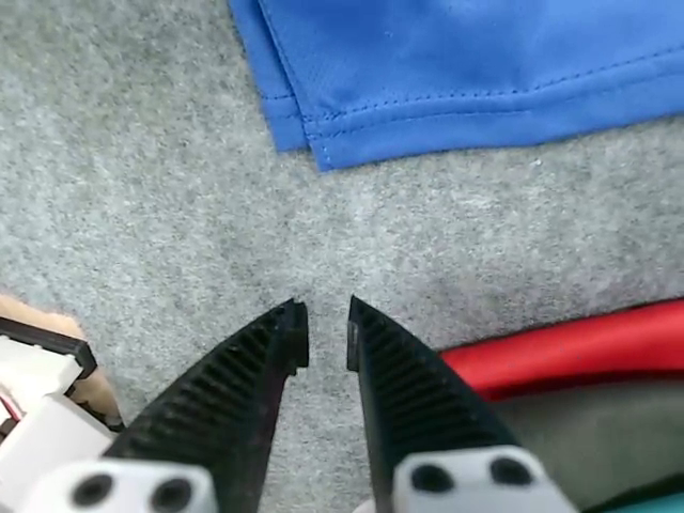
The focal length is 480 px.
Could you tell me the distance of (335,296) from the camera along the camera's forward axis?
185 mm

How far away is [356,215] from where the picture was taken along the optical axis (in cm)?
16.6

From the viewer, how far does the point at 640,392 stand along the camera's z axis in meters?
0.154

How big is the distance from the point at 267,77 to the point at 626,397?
148 mm

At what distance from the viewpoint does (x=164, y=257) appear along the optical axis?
185mm

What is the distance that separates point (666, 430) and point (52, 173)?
0.722ft

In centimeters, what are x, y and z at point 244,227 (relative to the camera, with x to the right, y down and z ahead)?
(-3.3, -0.8, 17.3)

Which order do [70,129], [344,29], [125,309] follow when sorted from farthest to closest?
[125,309]
[70,129]
[344,29]

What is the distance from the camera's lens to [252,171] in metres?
0.162

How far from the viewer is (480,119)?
0.142 metres

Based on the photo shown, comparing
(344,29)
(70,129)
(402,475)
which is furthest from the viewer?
(70,129)

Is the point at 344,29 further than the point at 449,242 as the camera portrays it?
No

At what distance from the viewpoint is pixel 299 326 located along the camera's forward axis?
0.418 ft

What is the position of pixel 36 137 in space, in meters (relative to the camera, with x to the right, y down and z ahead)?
(-0.101, -0.038, 0.165)

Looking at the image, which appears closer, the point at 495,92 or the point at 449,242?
the point at 495,92

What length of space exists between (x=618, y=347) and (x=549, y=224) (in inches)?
1.93

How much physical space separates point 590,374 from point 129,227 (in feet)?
0.565

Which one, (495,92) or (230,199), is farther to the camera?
(230,199)

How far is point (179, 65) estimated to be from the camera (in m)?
0.147

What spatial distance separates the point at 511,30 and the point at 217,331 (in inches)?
5.95

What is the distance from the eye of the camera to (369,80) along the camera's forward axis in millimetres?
140

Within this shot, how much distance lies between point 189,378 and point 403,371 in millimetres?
45

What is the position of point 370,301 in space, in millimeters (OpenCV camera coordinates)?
(13, 19, 184)
